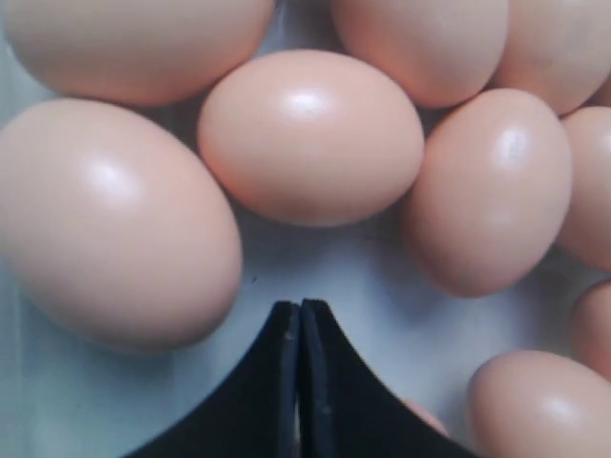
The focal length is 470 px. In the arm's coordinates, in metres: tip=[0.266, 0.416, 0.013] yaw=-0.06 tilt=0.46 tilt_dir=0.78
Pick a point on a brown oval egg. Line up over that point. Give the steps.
Brown oval egg: pixel (119, 238)
Spot straight below the gripper: (275, 312)
Offset right in the picture ≈ -0.043 m
Offset up in the picture ≈ 0.026 m
Picture right, in the arm's axes = (cos(yaw), sin(yaw)) = (cos(-0.06), sin(-0.06)) = (0.998, -0.060)
Picture up, in the arm's axes = (-sin(yaw), cos(yaw)) = (0.060, 0.998)
Move = offset right × picture right + offset up × picture up = -0.043 × (0.998, -0.060) + 0.026 × (0.060, 0.998) = (-0.041, 0.029) m
Goal = tip + move = (0.266, 0.416) + (-0.041, 0.029) = (0.225, 0.445) m
Length of the move = √((-0.041)² + 0.029²) = 0.050 m
Lined up to begin with (within 0.02 m)? 0.050 ≥ 0.02, so no
